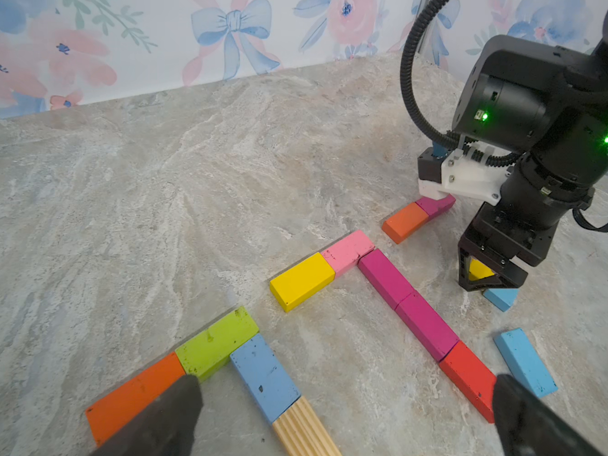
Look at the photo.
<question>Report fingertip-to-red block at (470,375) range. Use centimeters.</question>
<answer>Around 23.1cm</answer>
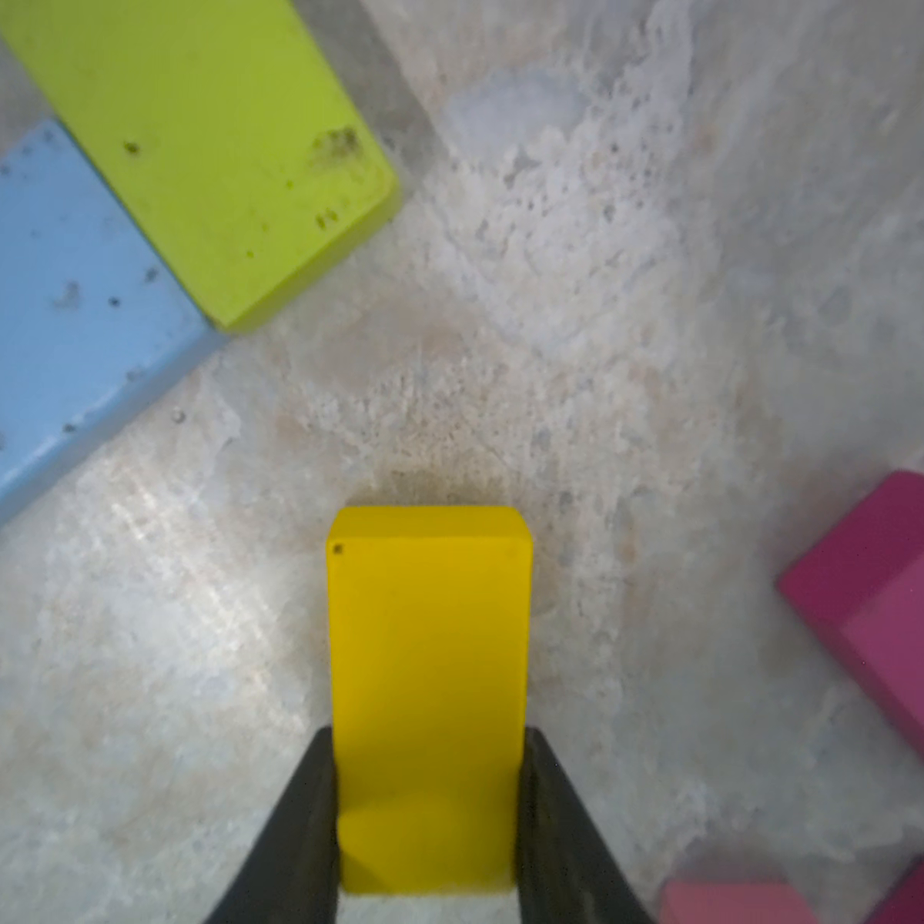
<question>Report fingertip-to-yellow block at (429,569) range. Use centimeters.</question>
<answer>Around 4.2cm</answer>
